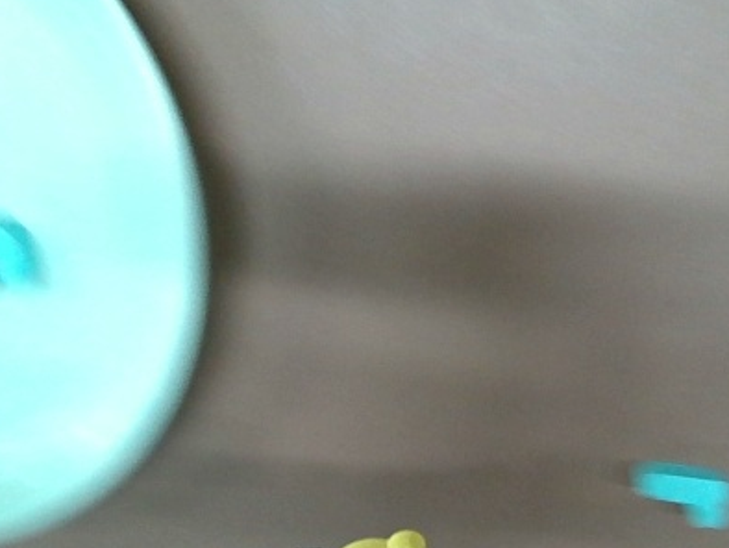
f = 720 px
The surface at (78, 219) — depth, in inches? It's about 8.2 in away.
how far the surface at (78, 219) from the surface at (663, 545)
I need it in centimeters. Straight line: 20.0 cm.
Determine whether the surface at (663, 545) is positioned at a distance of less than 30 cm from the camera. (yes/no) yes
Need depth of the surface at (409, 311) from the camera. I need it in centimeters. 20.7 cm.
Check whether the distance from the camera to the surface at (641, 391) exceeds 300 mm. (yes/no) no
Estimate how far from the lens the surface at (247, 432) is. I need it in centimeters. 22.4 cm from the camera.
